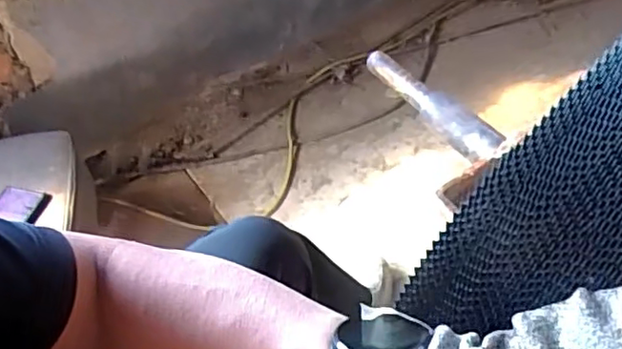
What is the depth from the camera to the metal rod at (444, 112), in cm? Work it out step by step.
Edges: (368, 57), (494, 153)
True size parallel to the image plane ~ 19.8 cm
Apparent size = sqrt((494 - 368)**2 + (153 - 57)**2) = 158 px
Focal length ~ 620 px
Distance = focal length * true size / apparent size = 620 * 19.8 / 158 = 77.7 cm
